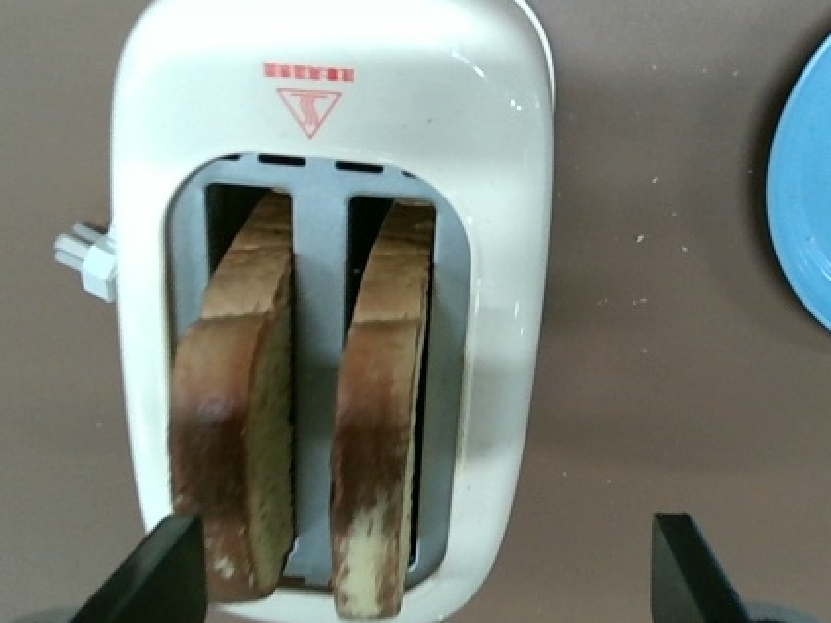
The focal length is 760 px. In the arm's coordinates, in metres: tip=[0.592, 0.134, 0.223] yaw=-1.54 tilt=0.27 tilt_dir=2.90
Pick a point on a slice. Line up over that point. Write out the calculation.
Slice: at (382, 362)
Going straight down, the gripper lands at: (459, 372)
Offset right in the picture ≈ -0.015 m
Offset up in the picture ≈ 0.022 m
Picture right, in the arm's axes = (cos(yaw), sin(yaw)) = (cos(-1.54), sin(-1.54)) = (0.031, -1.000)
Picture up, in the arm's axes = (-sin(yaw), cos(yaw)) = (1.000, 0.031)
Move = offset right · picture right + offset up · picture up = -0.015 · (0.031, -1.000) + 0.022 · (1.000, 0.031) = (0.022, 0.016) m
Target = tip + move = (0.592, 0.134) + (0.022, 0.016) = (0.614, 0.150) m
Distance to move = √(0.022² + 0.016²) = 0.027 m
Already lined up (within 0.02 m)? 0.027 ≥ 0.02, so no
